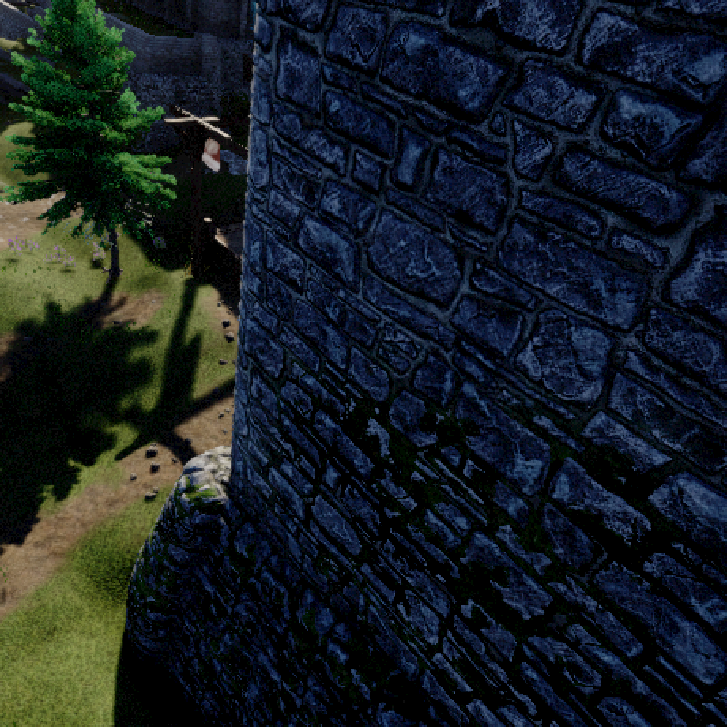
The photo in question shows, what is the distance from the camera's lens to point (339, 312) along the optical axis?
15.6 feet

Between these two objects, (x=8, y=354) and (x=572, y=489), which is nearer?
(x=572, y=489)

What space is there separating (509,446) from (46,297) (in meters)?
20.9

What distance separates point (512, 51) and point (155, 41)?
33.3 meters

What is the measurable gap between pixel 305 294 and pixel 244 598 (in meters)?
5.48

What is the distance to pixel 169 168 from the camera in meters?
28.4

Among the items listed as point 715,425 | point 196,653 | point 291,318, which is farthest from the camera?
point 196,653

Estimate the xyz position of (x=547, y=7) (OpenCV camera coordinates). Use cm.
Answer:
(97, -190, 266)

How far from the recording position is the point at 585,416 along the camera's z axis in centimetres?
332

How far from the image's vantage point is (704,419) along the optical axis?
2832 millimetres

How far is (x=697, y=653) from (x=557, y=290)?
2.48 meters

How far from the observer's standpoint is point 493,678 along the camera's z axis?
16.2 ft

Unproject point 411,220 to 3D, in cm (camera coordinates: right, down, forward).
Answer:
(36, -108, 377)

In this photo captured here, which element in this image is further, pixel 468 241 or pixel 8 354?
pixel 8 354

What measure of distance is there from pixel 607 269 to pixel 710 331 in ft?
1.96

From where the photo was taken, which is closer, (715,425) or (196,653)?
(715,425)

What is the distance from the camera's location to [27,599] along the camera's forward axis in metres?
11.3

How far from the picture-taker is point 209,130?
17.4 m

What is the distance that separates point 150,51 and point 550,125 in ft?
110

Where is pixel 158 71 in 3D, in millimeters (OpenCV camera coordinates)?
(-12345, -17582, 29466)

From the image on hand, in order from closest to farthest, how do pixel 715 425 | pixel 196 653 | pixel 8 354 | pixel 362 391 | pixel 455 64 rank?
1. pixel 715 425
2. pixel 455 64
3. pixel 362 391
4. pixel 196 653
5. pixel 8 354

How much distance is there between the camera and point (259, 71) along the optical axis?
449cm

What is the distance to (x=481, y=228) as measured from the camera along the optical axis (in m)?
3.39
